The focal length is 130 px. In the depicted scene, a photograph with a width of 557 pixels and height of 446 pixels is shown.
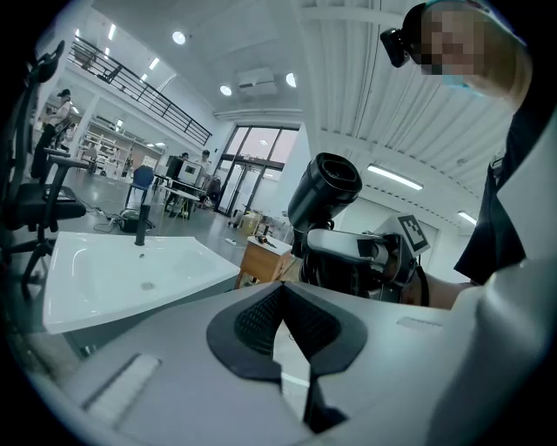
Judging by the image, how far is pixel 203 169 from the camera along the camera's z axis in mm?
2449

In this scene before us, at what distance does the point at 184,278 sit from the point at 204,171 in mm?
2744

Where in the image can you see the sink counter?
(123, 270)

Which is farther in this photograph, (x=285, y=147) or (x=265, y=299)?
(x=285, y=147)

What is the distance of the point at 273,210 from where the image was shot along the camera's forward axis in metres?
4.18

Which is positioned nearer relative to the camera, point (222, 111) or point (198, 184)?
point (198, 184)

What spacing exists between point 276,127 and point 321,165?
6004mm

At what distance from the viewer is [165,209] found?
2.39 metres

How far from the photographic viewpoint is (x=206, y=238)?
2195 millimetres

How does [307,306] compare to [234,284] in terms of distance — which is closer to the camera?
[307,306]

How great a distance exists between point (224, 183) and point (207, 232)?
312.7cm

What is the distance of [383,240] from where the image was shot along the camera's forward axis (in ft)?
0.45

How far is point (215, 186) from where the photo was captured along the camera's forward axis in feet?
15.19

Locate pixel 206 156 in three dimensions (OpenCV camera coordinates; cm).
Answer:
(-184.1, -154.3, 284.6)

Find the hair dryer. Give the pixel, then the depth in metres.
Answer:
[324, 187], 0.133 metres

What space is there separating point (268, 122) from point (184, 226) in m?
5.01

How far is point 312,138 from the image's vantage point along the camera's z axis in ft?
7.20

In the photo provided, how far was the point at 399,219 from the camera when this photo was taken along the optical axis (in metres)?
0.14

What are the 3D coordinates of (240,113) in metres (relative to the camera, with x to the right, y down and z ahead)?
(-1.707, -4.474, 4.616)
